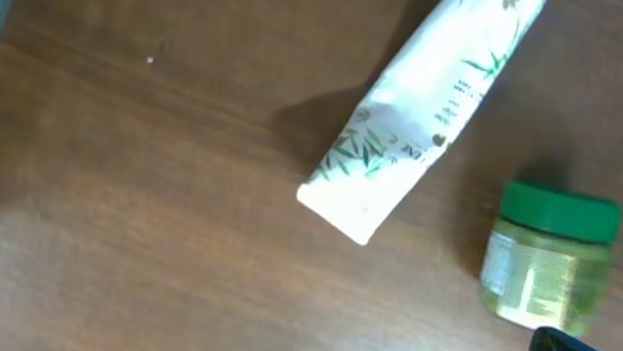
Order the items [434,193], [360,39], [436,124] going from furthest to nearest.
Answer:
[434,193] > [360,39] > [436,124]

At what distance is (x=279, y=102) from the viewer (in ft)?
1.176

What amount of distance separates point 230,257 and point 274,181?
6.0cm

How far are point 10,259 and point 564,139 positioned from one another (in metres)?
0.383

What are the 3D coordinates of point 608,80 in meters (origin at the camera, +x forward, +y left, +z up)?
(0.384, -0.197, 0.064)

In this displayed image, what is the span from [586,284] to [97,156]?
0.316m

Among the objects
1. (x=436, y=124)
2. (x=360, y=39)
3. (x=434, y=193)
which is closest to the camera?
(x=436, y=124)

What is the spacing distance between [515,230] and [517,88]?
0.095 m

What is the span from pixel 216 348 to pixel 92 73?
0.205 meters

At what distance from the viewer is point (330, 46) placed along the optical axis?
1.170ft

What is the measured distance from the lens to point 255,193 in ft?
1.202

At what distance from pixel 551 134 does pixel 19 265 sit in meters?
0.370

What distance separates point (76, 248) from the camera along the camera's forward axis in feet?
1.170

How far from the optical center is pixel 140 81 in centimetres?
34.5

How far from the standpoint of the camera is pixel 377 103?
13.97 inches

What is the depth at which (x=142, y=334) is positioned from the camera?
14.65 inches

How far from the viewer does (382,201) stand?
341mm

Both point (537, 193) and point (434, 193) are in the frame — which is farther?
point (434, 193)

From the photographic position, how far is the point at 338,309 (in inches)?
15.25

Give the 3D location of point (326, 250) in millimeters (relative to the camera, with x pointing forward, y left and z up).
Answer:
(379, -9, -51)

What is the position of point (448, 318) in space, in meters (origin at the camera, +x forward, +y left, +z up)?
(0.398, -0.095, -0.100)

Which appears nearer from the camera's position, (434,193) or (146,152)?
(146,152)

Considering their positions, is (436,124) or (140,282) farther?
(140,282)
